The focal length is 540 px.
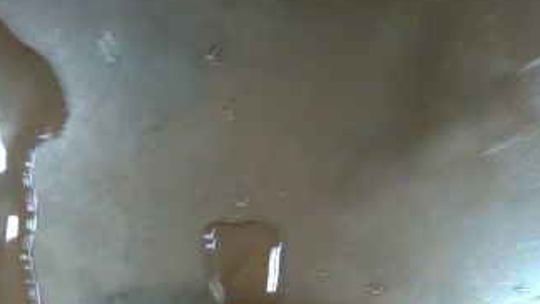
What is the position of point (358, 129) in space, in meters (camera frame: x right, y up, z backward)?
(0.020, 0.005, -0.125)

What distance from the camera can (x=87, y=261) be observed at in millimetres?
164

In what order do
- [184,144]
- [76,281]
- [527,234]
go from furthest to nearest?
[76,281]
[184,144]
[527,234]

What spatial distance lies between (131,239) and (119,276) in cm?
1.4

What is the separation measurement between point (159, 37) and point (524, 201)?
0.305ft

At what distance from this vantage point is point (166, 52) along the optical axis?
0.446 ft

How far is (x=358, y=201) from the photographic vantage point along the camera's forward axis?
0.426 ft

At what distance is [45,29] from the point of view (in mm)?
145

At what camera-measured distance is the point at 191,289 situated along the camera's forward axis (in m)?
0.155

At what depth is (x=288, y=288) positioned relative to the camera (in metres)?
0.144

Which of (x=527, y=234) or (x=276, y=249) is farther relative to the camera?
(x=276, y=249)

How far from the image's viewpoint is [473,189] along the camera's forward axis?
0.393ft

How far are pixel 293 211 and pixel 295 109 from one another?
0.026 metres

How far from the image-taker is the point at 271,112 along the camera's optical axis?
0.131m

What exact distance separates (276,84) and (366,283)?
5.5 centimetres

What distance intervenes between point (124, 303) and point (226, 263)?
40 millimetres

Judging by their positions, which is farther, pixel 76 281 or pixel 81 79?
pixel 76 281

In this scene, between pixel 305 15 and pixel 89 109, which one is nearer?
pixel 305 15

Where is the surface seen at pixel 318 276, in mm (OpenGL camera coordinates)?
(13, -33, -140)

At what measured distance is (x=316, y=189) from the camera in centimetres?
13.3

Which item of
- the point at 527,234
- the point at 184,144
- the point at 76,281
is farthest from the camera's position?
the point at 76,281

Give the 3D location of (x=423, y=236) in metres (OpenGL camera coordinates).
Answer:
(0.037, -0.020, -0.127)
